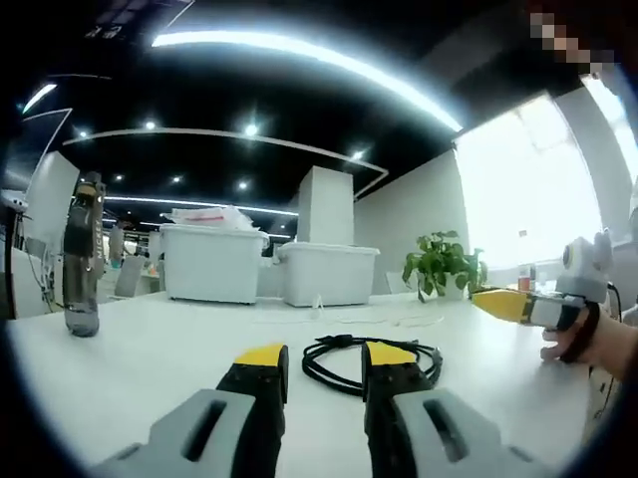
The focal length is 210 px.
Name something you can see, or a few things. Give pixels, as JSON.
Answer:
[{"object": "white desk", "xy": [150, 349]}, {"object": "coiled black cable", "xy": [342, 381]}]

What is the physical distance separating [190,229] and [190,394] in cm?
66.5

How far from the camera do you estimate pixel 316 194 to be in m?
3.326

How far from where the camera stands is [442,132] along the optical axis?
2534 mm

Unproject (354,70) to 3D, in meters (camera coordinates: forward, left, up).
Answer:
(1.442, -0.262, 1.593)

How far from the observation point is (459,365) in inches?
7.50

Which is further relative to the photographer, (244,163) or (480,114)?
(244,163)

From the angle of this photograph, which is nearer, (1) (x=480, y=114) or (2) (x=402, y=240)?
(1) (x=480, y=114)

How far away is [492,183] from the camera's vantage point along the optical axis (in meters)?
1.903

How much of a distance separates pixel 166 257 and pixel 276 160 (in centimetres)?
339.2

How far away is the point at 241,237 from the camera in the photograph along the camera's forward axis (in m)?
0.727

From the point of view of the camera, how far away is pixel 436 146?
275.2 cm

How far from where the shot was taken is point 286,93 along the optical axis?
2.129m

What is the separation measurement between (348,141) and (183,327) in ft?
10.671

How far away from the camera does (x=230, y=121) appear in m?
2.497

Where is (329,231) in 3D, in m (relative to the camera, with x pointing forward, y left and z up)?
(3.295, -0.055, 0.178)

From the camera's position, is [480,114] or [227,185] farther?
[227,185]

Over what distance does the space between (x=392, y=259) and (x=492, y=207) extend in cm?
203.1
